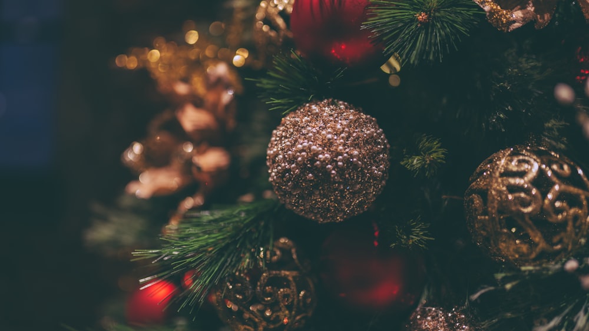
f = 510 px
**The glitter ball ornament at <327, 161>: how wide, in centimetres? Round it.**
8

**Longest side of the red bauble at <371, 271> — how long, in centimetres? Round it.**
8

